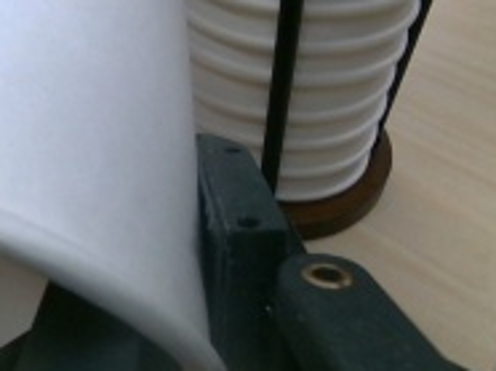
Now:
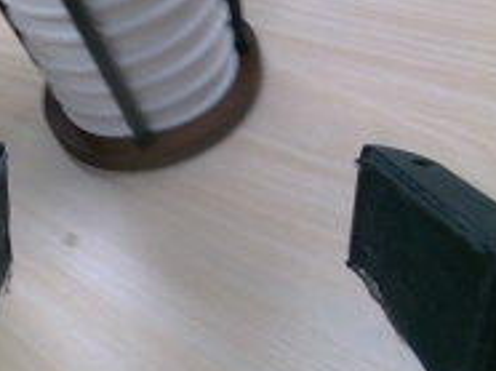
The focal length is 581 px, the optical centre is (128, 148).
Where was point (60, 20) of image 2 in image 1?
[254, 50]
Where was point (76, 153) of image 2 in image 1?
hidden
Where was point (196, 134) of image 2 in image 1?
[324, 217]
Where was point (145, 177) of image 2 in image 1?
hidden
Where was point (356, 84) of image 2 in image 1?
[489, 212]
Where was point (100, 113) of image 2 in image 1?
hidden
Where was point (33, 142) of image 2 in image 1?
hidden
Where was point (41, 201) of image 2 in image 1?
hidden
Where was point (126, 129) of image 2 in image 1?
hidden
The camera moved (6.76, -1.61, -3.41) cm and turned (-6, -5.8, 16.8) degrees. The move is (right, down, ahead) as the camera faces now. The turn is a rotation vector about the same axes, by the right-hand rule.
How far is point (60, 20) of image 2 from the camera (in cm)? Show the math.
In image 1: (254, 50)
Lens distortion: small
With the camera's turn undone = (254, 50) rotated by (6, 5.8, -16.8) degrees = (276, -60)
Parallax in x = 276 - 60 = 216 px
Pixels from centre = 276 - 128 = 148 px
Depth = (focal length · move right - pixels from centre · move ahead) / parallax = (581 · 6.76 - 148 · (-3.41)) / 216 = (3927.56 - (-504.68)) / 216 = 4432.24 / 216 = 20.5 cm
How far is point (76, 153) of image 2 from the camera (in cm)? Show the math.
In image 1: hidden, so can't triangulate
Depth ≈ 26.3 cm
